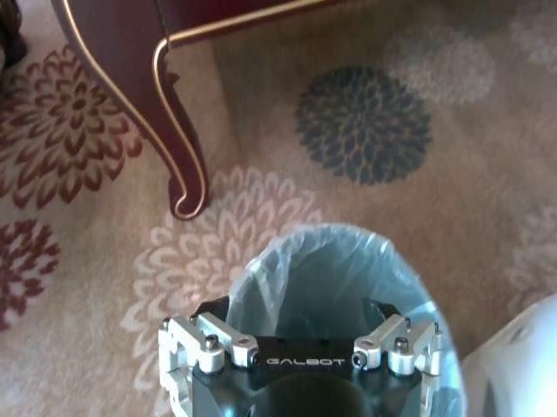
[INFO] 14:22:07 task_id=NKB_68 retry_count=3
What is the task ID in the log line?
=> The task ID is NKB_68.
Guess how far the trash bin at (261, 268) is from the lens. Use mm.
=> I'd say 295 mm.
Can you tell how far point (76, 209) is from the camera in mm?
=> 657 mm or so.
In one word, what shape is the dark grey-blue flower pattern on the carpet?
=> Round
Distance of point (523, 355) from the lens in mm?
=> Maybe 321 mm.
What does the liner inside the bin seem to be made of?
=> Thin, see-through plastic
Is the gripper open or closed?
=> The gripper looks open, with its two sides spread apart.
